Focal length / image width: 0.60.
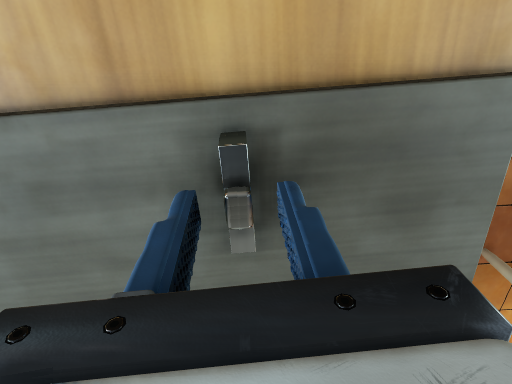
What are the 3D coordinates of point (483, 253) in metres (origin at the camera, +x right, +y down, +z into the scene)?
(0.999, 0.270, 1.380)

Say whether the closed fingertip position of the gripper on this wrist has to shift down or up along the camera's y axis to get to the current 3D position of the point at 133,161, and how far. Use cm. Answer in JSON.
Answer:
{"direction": "up", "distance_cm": 2.2}

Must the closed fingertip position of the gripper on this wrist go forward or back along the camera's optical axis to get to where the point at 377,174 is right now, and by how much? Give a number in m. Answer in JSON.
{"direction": "forward", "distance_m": 0.024}

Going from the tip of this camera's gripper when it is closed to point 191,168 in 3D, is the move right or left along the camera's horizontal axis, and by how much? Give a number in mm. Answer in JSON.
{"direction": "left", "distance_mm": 28}

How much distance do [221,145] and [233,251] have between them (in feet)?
0.20

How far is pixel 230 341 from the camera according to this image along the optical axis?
62 millimetres

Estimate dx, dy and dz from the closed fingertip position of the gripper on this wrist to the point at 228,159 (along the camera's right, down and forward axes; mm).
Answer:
(-4, -21, -10)

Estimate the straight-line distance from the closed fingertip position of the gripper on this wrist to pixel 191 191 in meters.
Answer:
0.03

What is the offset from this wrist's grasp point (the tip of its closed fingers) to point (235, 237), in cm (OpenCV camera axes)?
(-0.2, 2.0, 1.0)

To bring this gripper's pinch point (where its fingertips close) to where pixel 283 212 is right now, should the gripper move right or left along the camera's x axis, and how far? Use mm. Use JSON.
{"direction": "right", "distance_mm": 21}

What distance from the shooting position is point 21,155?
0.17 meters

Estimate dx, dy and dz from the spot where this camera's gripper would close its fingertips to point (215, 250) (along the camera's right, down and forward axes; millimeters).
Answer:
(-17, 33, 42)

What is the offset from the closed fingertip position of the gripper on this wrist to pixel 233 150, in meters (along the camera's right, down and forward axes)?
(-0.002, -0.025, -0.012)

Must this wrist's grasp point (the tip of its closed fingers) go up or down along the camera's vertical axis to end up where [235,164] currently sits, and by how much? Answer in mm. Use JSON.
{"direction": "up", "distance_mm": 19}

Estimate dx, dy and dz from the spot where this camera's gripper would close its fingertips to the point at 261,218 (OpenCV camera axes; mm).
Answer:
(13, 11, 33)

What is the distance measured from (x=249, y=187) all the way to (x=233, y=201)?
13 mm

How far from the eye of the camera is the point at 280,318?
0.218 feet

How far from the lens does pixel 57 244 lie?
0.644 feet

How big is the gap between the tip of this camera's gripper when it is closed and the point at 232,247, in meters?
0.03
